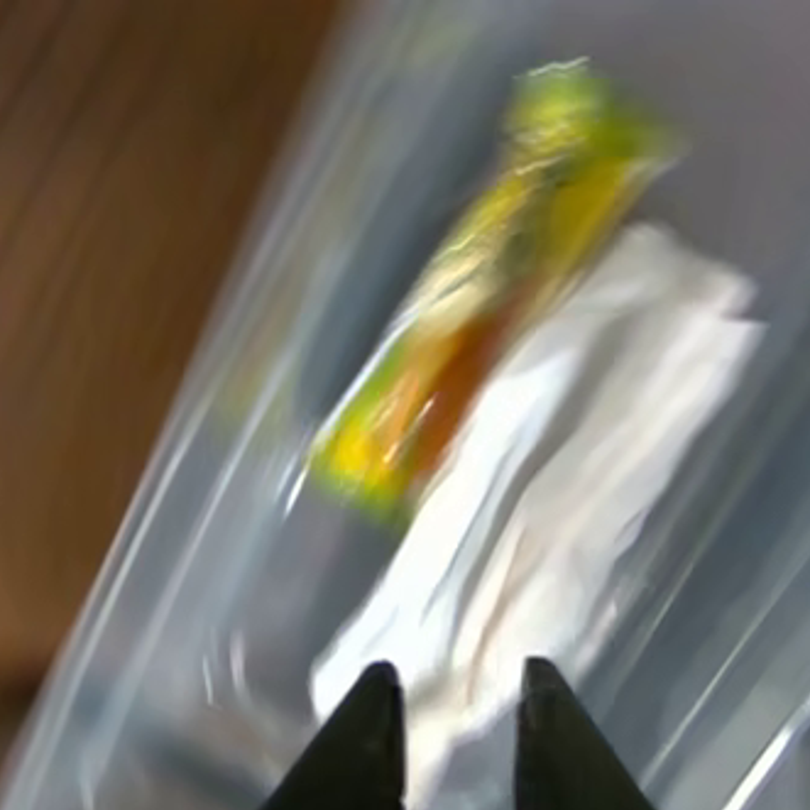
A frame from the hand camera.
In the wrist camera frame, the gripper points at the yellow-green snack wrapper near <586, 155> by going up.
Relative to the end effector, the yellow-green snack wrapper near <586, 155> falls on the right.
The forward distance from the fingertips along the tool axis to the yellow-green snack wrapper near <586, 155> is 16.3 centimetres.
